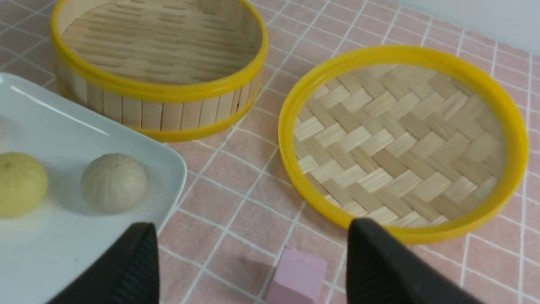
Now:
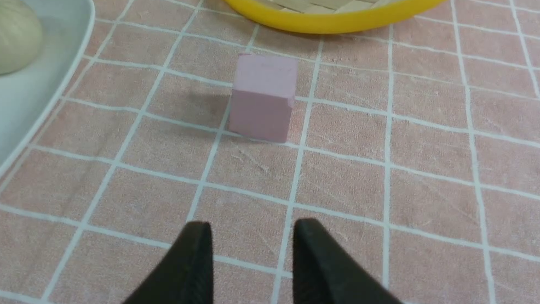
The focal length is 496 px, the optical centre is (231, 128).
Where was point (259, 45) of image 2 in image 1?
[303, 221]
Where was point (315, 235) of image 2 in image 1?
on the gripper
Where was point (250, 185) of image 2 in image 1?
out of view
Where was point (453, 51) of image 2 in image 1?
[459, 263]
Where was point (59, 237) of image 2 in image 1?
out of view
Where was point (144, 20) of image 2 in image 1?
[219, 177]
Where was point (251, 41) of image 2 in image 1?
[297, 216]
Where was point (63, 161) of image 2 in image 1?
hidden
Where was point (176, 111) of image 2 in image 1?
[228, 272]
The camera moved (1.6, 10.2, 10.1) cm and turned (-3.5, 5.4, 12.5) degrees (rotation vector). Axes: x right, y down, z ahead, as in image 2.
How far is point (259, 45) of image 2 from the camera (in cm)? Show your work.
In image 1: (303, 221)
Lens distortion: small
With the camera's turn undone = (303, 221) rotated by (3.5, -5.4, -12.5) degrees = (270, 177)
Disparity in y = 177 − 45 = 132 px
Pixels from centre = 177 − 128 = 49 px
Depth = (focal length × move down − pixels from centre × move ahead) / disparity = (496 × 10.2 − 49 × 10.1) / 132 = (5059.2 − 494.9) / 132 = 4564.3 / 132 = 34.6 cm
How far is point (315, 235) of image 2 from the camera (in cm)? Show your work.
In image 1: it moves with the camera, so can't triangulate
Depth by eye ≈ 10.5 cm
